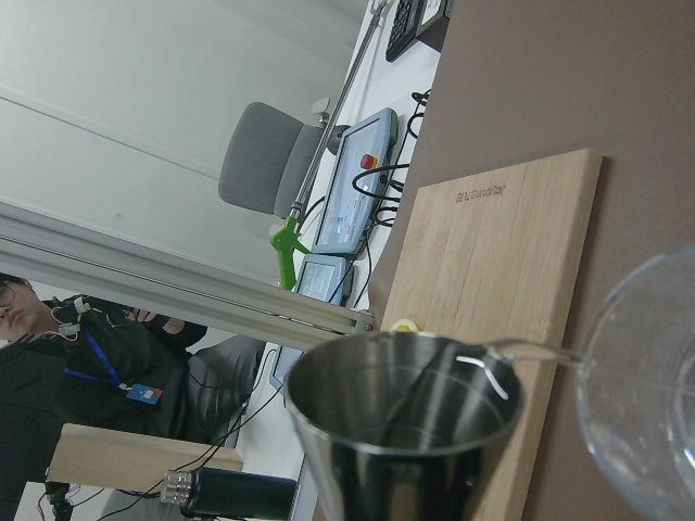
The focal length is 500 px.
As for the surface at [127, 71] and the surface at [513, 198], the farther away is the surface at [127, 71].
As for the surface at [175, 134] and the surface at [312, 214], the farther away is the surface at [175, 134].
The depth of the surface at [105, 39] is 2.25 m.
